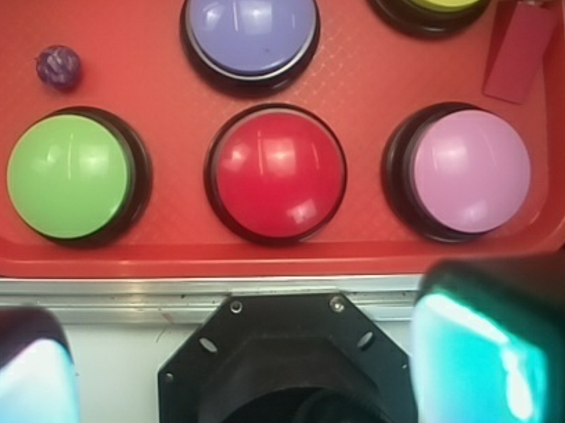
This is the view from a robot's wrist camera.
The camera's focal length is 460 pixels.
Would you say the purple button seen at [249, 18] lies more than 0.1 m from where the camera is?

Yes.

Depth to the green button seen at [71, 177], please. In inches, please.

9.5 in.

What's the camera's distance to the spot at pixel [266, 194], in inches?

10.2 in.

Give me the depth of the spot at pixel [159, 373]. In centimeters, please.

26.3 cm.

